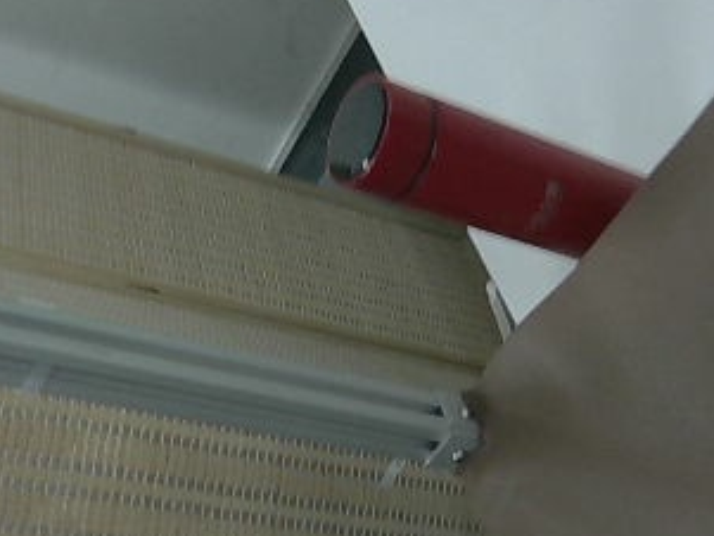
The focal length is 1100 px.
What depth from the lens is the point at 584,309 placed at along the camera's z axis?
58.1cm

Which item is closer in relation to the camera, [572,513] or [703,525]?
[703,525]

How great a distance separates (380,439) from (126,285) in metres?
0.381

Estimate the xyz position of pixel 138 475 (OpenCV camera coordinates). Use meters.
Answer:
(-0.145, 0.138, 0.727)

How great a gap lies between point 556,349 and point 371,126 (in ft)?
0.511

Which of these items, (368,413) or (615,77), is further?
(615,77)

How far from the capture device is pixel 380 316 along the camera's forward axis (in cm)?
102.5

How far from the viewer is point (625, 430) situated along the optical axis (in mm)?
536

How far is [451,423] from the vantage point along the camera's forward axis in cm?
61.9

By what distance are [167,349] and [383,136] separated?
15.8cm

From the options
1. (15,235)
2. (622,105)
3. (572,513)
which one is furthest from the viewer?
(15,235)

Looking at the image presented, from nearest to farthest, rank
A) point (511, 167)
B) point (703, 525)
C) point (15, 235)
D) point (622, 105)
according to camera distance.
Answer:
point (703, 525)
point (511, 167)
point (622, 105)
point (15, 235)

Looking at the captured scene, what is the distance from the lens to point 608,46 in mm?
776

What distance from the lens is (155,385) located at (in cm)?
57.0

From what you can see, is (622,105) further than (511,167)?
Yes

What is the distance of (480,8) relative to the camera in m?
0.929

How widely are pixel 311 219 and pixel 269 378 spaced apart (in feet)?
1.637

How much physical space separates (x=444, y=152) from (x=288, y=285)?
0.454 metres

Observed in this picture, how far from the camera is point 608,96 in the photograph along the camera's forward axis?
2.501ft

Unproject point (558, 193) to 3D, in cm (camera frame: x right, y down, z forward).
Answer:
(11.1, -4.1, 60.9)

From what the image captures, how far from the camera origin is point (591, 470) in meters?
0.548

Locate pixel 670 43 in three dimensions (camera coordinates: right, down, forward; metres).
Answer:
(0.204, -0.146, 0.723)

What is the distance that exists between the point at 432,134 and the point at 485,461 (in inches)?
7.51
